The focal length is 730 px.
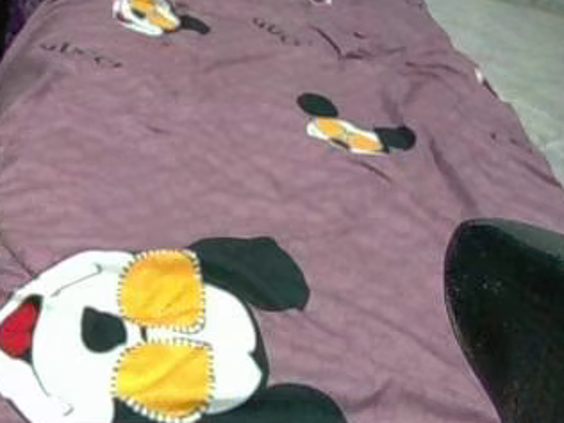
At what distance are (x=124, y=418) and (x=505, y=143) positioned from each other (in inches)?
26.15

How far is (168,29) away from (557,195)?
20.04 inches

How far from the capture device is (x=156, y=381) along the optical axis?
0.463 metres

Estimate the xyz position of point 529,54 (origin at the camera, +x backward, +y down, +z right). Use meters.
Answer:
(-1.348, -0.279, 0.429)

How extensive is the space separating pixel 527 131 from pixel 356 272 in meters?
0.523

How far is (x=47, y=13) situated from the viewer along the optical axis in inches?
35.93

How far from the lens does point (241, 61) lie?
0.921m

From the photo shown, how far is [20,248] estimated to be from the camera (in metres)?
0.537

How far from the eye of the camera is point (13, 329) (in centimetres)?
47.6

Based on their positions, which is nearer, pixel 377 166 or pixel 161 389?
pixel 161 389

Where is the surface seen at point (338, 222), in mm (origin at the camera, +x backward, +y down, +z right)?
(-684, 9, 49)

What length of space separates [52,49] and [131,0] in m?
0.190

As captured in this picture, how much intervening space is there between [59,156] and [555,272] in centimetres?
61.4

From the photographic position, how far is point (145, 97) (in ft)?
2.567

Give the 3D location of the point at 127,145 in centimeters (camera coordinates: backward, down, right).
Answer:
(-69.5, -6.4, -15.0)

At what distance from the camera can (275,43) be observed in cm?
98.9

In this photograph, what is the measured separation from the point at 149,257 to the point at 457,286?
47.0 cm

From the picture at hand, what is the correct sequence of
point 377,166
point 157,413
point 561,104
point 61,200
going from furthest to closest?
1. point 561,104
2. point 377,166
3. point 61,200
4. point 157,413

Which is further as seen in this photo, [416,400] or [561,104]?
[561,104]

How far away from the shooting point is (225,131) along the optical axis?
77.0 cm

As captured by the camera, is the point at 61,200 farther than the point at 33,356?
Yes

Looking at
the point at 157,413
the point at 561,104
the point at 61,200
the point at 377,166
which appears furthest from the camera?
the point at 561,104

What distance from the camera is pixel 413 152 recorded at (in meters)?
0.845
